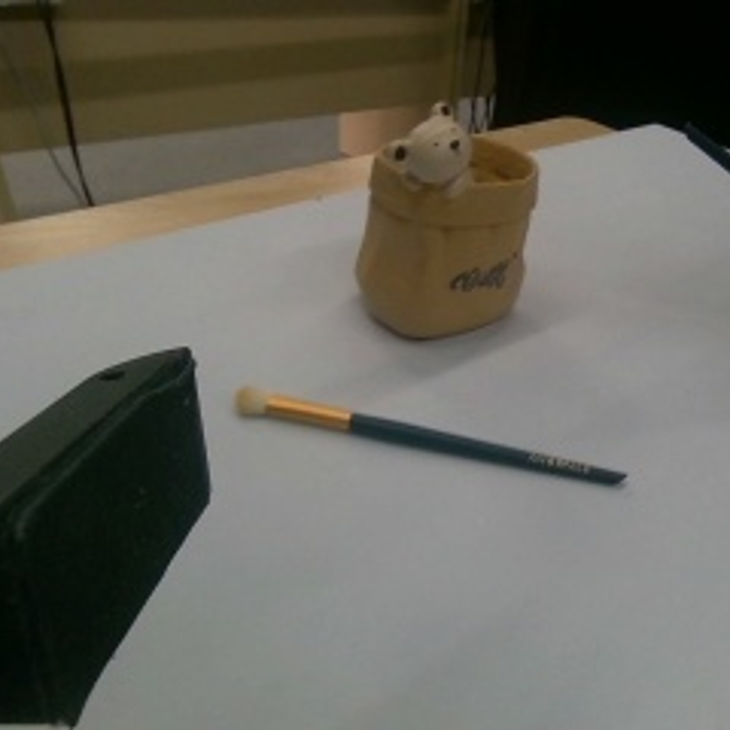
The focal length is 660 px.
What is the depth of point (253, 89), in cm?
158.3
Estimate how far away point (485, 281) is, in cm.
30.9
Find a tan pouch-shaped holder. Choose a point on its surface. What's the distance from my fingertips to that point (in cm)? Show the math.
Where the fingertips would meet: pixel (520, 376), depth ≈ 11.2 cm
Tan pouch-shaped holder: pixel (442, 250), depth ≈ 29.1 cm
Ahead = object depth - fingertip depth = 29.1 - 11.2 = 17.9 cm
Right of the fingertips ≈ -1.8 cm
Down from the fingertips ≈ -5.2 cm
Straight-line distance = sqrt(ahead^2 + right^2 + down^2) = sqrt(17.9^2 + (-1.8)^2 + (-5.2)^2) = 18.7 cm
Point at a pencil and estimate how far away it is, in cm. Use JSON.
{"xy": [260, 403], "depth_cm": 26.3}
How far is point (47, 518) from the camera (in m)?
0.06
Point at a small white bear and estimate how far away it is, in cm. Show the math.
Position in the image: (433, 153)
Opposite edges: (416, 128), (459, 192)
Size in pixels = sqrt((459 - 416)^2 + (192 - 128)^2) = 77 px
Physical size ≈ 3.0 cm
Depth = focal length * physical size / size in pixels = 660 * 3.0 / 77 = 25.7 cm
